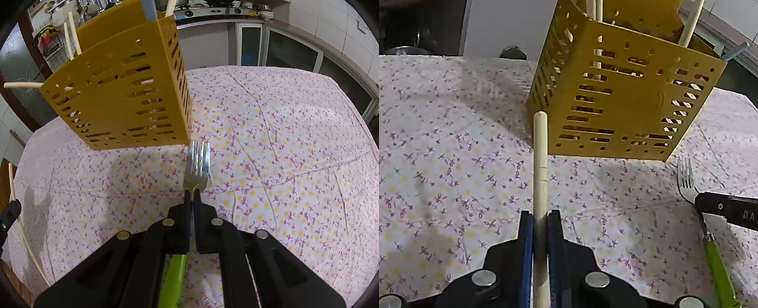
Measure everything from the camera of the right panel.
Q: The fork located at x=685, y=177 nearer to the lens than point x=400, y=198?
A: No.
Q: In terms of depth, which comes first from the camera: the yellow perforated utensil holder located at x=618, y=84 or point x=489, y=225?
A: point x=489, y=225
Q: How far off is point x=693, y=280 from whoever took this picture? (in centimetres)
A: 22.6
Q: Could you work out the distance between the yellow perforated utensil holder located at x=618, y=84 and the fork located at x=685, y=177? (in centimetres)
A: 14.7
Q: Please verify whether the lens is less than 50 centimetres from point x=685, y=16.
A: No.
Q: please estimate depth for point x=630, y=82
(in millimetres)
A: 237
